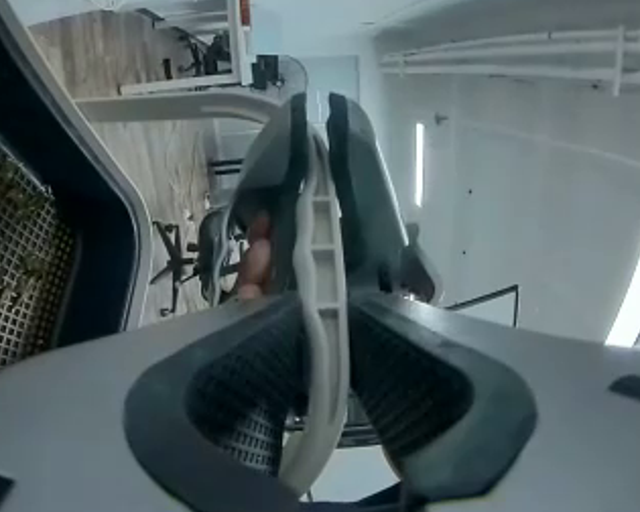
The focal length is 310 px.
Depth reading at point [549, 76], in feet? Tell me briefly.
The camera depth at point [549, 76] is 4.8 ft.
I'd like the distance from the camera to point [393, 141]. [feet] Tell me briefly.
Point [393, 141] is at a depth of 13.0 ft.
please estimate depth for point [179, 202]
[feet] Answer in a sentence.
From where the picture was taken, point [179, 202] is about 8.0 ft away.
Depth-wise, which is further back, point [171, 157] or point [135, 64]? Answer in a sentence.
From the camera's viewpoint, the farther of point [171, 157] and point [135, 64] is point [171, 157].
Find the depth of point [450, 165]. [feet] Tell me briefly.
The z-distance from the camera to point [450, 165] is 13.3 ft.
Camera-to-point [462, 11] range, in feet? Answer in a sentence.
Seen from the camera, point [462, 11] lies at a depth of 6.1 ft.
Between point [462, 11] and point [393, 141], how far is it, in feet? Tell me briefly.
The estimated distance from point [462, 11] to point [393, 141] is 7.1 ft.
